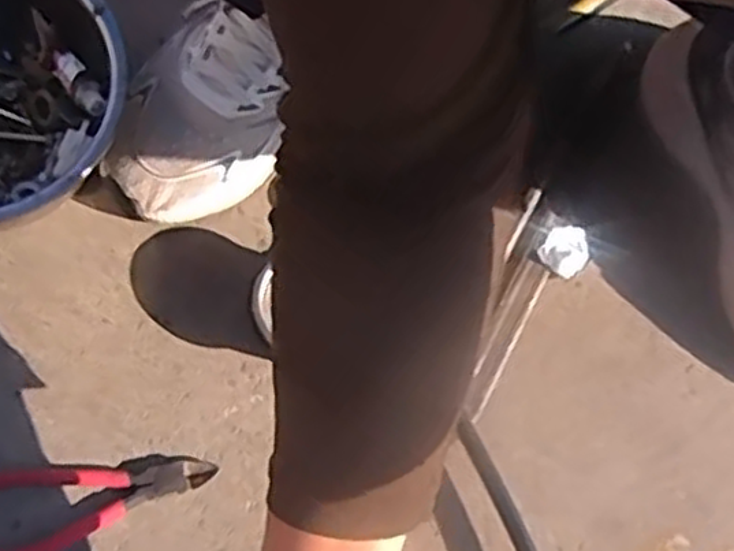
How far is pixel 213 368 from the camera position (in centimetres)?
54.5

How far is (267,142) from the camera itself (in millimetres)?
563

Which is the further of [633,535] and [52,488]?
[633,535]

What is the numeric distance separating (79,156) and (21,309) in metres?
0.105

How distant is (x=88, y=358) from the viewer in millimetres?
532

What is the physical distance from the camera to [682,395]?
590 mm

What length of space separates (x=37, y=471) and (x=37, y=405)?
40 mm

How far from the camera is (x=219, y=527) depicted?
51.3 cm

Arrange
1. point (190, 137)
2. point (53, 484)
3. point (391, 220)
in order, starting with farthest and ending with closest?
point (190, 137) > point (53, 484) > point (391, 220)

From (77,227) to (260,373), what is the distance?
15.1 centimetres

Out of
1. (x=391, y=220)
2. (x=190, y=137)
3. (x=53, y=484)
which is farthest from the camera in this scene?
(x=190, y=137)

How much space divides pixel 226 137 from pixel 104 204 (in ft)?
0.308

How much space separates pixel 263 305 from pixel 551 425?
0.620 ft

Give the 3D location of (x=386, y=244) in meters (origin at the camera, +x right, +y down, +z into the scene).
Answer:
(0.005, -0.011, 0.331)

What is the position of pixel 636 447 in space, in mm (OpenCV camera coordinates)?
(158, 105, 574)

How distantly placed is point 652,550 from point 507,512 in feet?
0.283

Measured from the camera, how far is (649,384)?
1.932 ft

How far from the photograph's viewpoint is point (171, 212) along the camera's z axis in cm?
55.7

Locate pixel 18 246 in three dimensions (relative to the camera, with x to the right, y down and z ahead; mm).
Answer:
(-221, -19, 544)

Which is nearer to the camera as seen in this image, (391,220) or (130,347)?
(391,220)

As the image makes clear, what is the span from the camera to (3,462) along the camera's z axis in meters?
0.496

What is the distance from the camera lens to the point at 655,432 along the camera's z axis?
0.579m

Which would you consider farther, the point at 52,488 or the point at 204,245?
the point at 204,245
